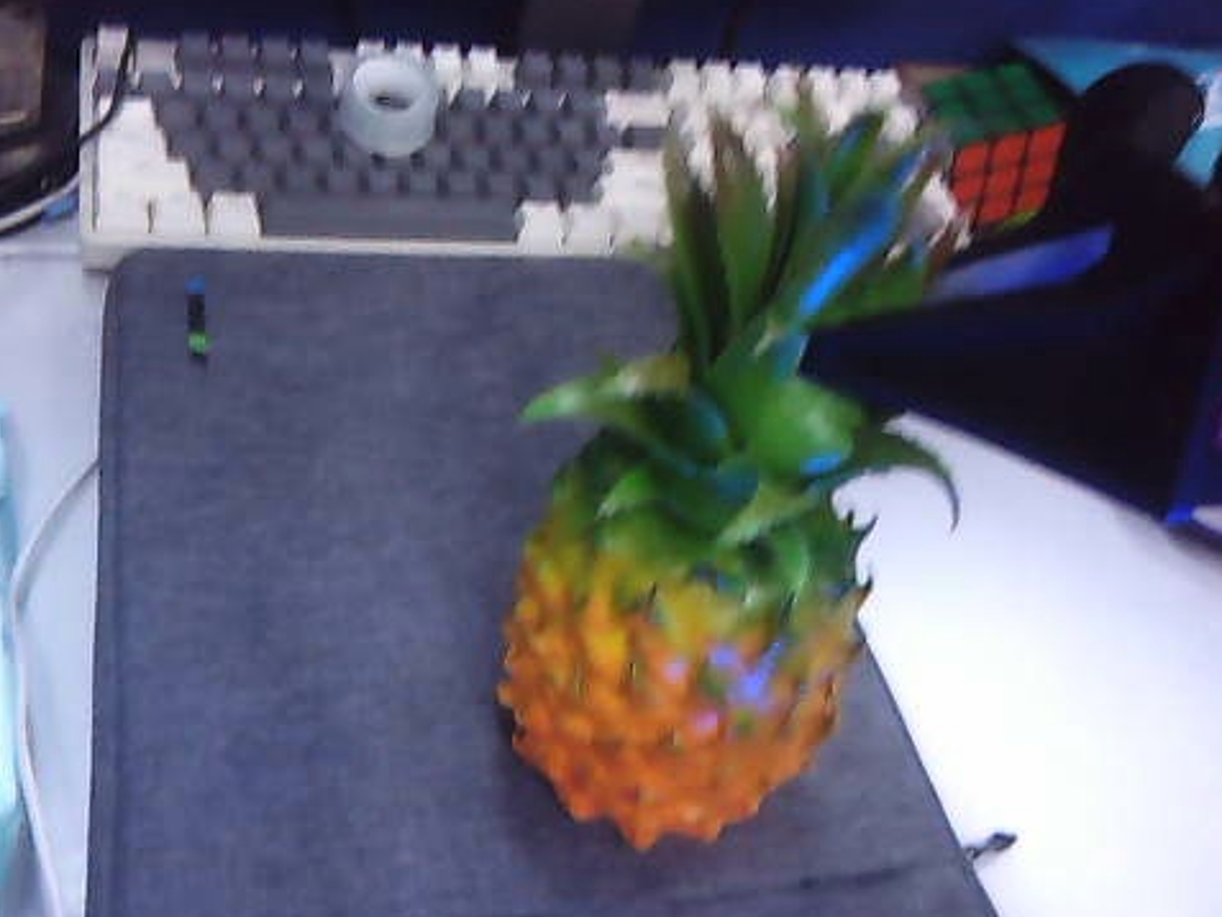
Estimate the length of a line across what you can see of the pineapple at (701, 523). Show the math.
Actual span ≈ 20.5 cm
Edge pixels: (559, 791), (904, 145)
Apparent span = √((904 − 559)² + (791 − 145)²) = 732 px
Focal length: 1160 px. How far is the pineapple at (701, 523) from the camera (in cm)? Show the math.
Distance = focal length × actual span ÷ apparent span = 1160 × 20.5 ÷ 732 = 32.5 cm
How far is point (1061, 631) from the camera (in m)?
0.49
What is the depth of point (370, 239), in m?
0.53
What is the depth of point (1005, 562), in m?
0.51
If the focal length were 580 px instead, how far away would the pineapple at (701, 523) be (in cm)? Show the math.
Distance = focal length × actual span ÷ apparent span = 580 × 20.5 ÷ 732 = 16.2 cm
